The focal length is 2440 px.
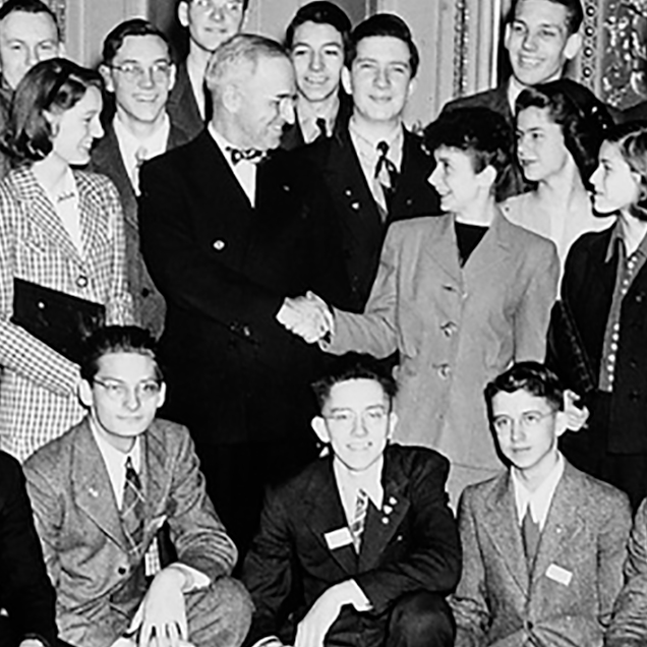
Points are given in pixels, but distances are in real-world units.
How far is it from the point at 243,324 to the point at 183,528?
462 mm

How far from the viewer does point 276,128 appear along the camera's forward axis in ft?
17.4

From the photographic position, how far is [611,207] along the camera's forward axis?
5276mm

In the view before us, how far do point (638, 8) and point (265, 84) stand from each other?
2358mm

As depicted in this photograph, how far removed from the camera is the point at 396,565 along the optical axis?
200 inches

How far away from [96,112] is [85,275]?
1.15ft

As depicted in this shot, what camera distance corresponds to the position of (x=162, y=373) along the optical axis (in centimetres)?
526

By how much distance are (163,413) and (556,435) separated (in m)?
0.93

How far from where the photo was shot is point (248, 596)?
5114 millimetres

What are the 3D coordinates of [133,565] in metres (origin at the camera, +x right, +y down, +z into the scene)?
(-0.40, 0.51, 5.14)

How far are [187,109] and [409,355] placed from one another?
0.92 meters

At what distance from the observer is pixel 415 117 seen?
7390mm

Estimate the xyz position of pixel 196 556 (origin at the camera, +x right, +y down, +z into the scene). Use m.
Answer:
(-0.27, 0.49, 5.14)

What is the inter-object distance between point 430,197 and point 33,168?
901 millimetres

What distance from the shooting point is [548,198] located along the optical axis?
18.1ft

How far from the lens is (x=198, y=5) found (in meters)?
5.86

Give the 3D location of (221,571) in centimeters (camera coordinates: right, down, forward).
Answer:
(-21, 52, 513)

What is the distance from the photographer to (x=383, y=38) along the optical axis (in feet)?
18.1
